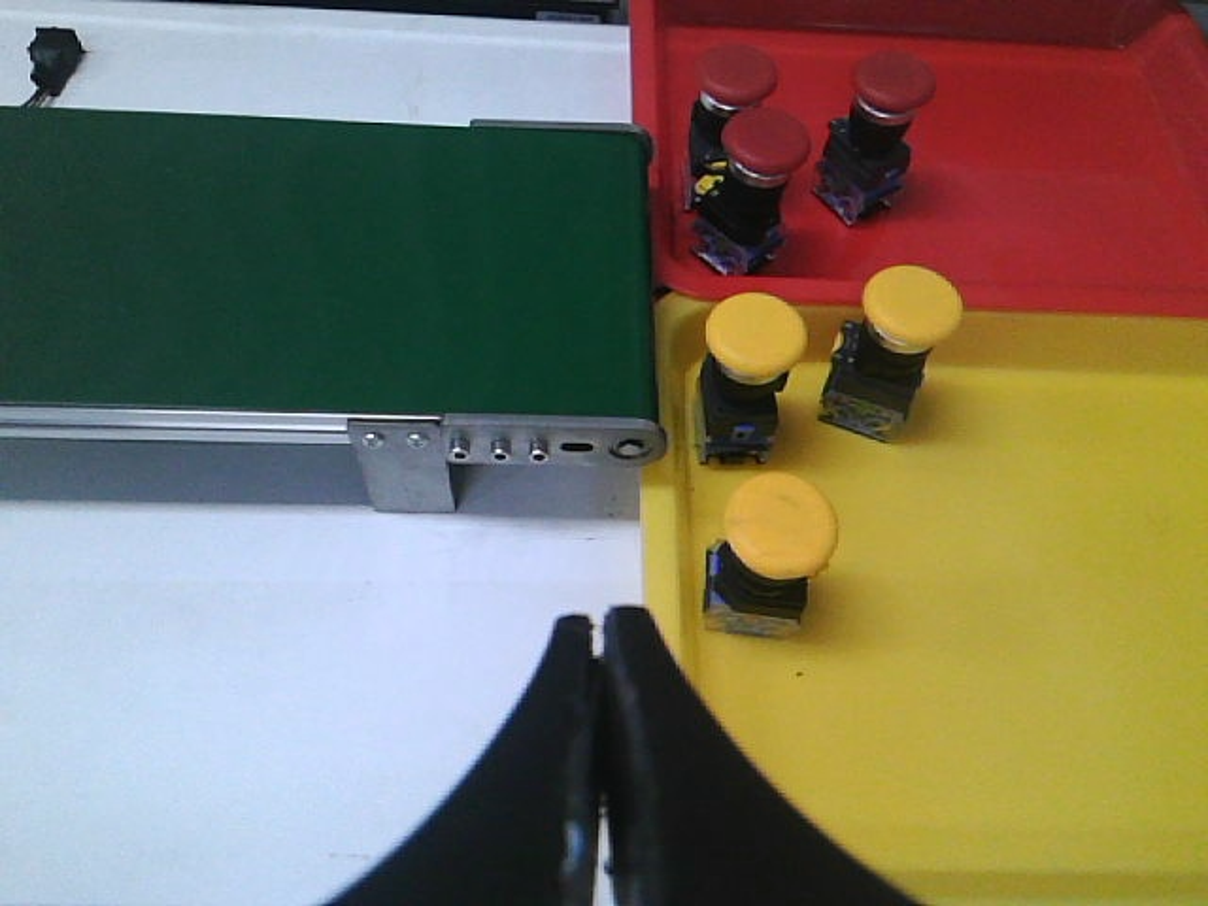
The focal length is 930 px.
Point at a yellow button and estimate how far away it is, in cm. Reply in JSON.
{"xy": [782, 527], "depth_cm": 30.3}
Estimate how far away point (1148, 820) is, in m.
0.331
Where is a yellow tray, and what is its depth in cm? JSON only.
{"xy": [984, 708], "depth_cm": 34.9}
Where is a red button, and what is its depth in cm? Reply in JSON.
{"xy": [737, 70], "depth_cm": 41.9}
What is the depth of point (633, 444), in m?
0.338
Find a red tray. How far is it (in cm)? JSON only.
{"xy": [1054, 193], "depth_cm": 49.6}
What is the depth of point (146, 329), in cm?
33.9
